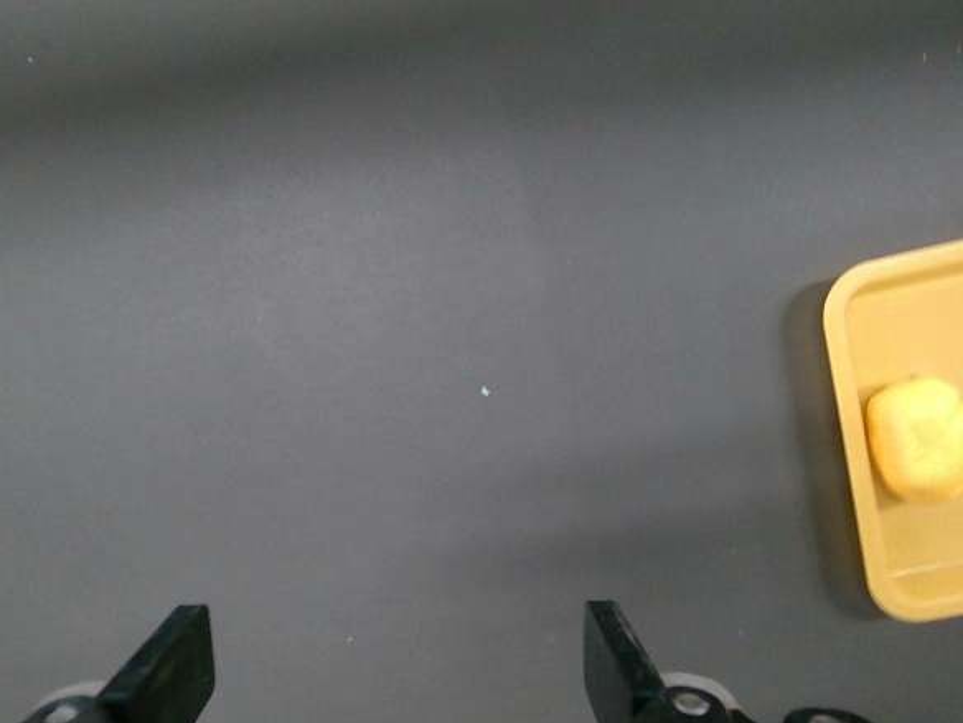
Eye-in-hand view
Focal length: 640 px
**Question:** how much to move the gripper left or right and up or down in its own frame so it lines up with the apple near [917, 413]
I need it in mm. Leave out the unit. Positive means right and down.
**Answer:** (333, -32)

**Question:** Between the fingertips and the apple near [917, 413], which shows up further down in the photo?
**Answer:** the fingertips

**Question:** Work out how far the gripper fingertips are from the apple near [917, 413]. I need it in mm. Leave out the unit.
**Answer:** 429

